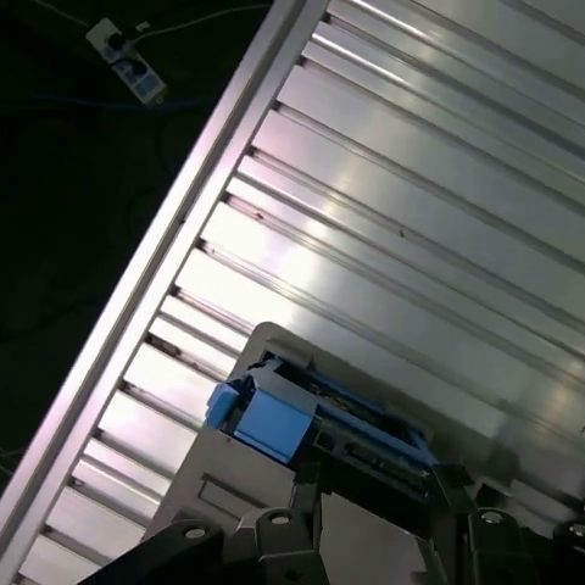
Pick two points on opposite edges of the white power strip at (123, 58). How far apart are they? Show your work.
Real span ≈ 24.4 cm
Edges: (95, 25), (160, 101)
Span in the image = √((160 - 95)² + (101 - 25)²) = 100 px
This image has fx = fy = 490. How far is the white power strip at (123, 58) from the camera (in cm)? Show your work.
Distance = focal length × real span / span in the image = 490 × 24.4 / 100 = 119.6 cm
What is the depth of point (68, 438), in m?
0.352
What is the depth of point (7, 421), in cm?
118.5
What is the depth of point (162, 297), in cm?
35.8
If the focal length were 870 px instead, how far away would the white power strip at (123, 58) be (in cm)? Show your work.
Distance = focal length × real span / span in the image = 870 × 24.4 / 100 = 212.3 cm
